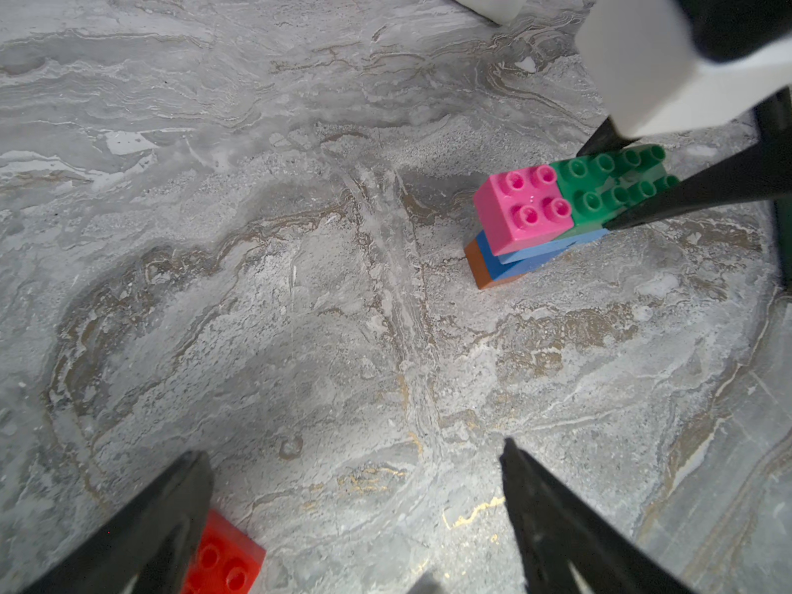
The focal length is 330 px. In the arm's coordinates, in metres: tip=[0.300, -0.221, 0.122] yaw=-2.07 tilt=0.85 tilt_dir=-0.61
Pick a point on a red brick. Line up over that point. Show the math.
Red brick: at (224, 560)
Spot straight below the gripper: (335, 444)
Offset right in the image: about -0.053 m
Offset up in the image: about -0.046 m
Image right, in the arm's axes = (cos(yaw), sin(yaw)) = (cos(-2.07), sin(-2.07)) = (-0.479, -0.878)
Image up, in the arm's axes = (-sin(yaw), cos(yaw)) = (0.878, -0.479)
Move = offset right * image right + offset up * image up = -0.053 * (-0.479, -0.878) + (-0.046) * (0.878, -0.479) = (-0.015, 0.069) m
Goal = tip + move = (0.300, -0.221) + (-0.015, 0.069) = (0.285, -0.152) m
Length of the move = sqrt((-0.015)^2 + 0.069^2) = 0.071 m
Lined up to begin with (within 0.02 m)? 0.071 >= 0.02, so no
